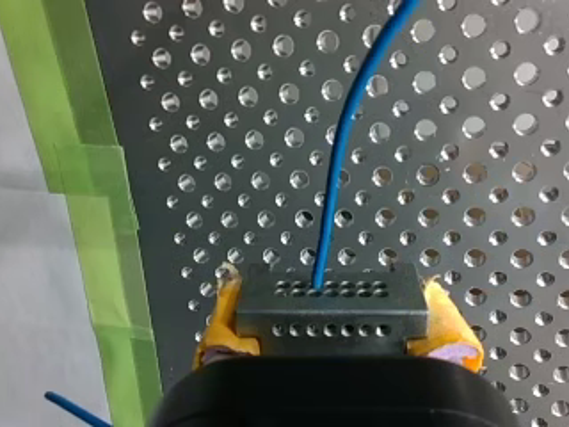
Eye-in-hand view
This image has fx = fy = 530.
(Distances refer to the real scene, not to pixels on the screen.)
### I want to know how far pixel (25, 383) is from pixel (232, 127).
249 millimeters

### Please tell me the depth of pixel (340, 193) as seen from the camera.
251 millimeters

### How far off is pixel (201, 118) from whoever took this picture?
261 millimeters

